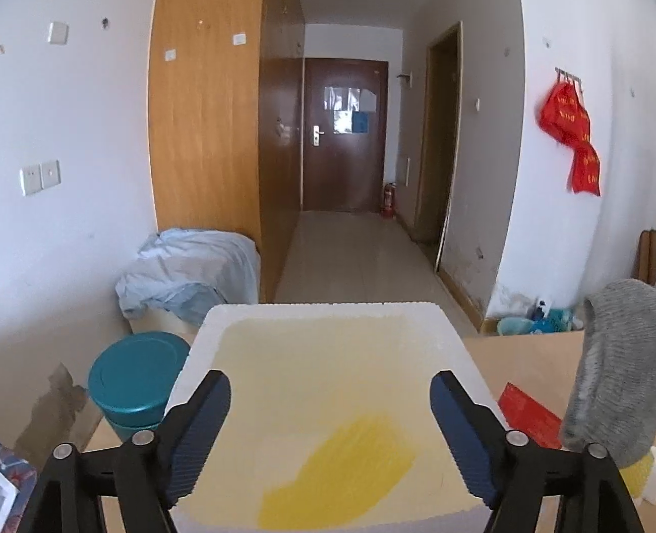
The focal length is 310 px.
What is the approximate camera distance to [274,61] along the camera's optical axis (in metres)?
1.539

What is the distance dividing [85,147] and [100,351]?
32.17 inches

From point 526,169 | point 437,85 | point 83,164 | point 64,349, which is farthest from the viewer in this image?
point 437,85

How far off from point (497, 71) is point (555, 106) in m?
0.451

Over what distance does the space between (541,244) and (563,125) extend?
69.0 centimetres

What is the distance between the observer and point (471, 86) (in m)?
1.677

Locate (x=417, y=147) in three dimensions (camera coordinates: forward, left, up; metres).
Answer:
(2.948, -0.912, 1.239)

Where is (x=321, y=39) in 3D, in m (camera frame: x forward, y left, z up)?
(3.156, 0.084, 2.882)

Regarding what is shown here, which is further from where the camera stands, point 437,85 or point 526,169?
point 437,85

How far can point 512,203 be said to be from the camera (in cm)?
137.7

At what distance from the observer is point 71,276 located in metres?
0.845

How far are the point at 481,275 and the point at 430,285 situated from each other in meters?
0.603

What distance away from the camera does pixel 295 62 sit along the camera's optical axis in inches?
99.40

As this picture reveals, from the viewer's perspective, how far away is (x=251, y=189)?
1466 mm

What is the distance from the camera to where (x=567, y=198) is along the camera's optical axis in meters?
1.337

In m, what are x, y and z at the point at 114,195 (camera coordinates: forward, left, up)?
(1.100, 0.928, 0.330)

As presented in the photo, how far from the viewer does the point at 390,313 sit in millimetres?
221

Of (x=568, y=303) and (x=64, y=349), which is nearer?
(x=64, y=349)

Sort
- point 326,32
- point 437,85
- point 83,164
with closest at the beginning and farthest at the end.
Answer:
1. point 83,164
2. point 437,85
3. point 326,32

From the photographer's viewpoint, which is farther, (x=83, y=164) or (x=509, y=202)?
(x=509, y=202)

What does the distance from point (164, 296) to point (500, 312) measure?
1.773 meters

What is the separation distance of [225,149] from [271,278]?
865 millimetres

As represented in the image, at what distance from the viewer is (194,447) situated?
0.072m
